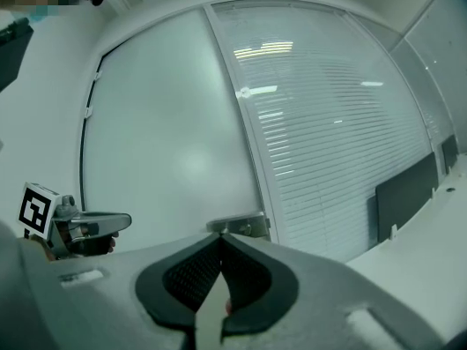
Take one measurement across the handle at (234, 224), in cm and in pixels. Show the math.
True span ≈ 17.2 cm
Endpoints: (206, 224), (268, 224)
Span in the image = 268 - 206 = 62 px
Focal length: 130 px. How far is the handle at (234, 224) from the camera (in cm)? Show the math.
Depth = focal length * true span / span in the image = 130 * 17.2 / 62 = 36.1 cm
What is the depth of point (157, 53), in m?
0.554
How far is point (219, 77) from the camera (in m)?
0.487
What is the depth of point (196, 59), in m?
0.513
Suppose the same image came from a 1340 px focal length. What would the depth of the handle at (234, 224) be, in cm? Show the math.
Depth = focal length * true span / span in the image = 1340 * 17.2 / 62 = 371.7 cm
